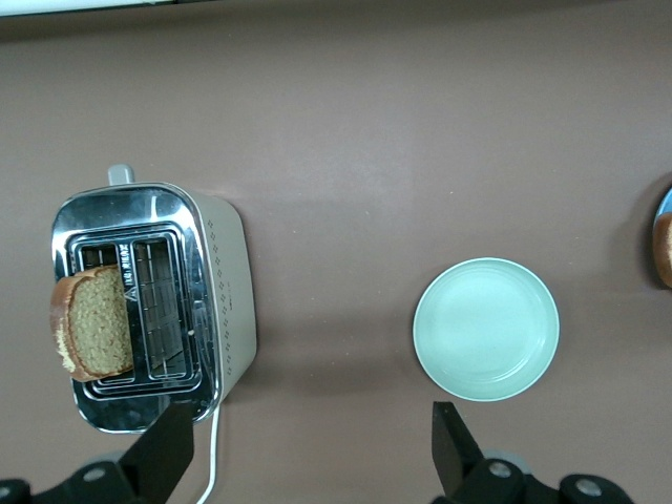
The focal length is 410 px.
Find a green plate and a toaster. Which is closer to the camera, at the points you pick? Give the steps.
Green plate: pixel (486, 329), depth ≈ 56.8 cm
Toaster: pixel (159, 305), depth ≈ 43.7 cm
Depths: 43.7 < 56.8
Answer: toaster
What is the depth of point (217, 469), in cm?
59.2
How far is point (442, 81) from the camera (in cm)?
55.9
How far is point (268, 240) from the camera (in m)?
0.57
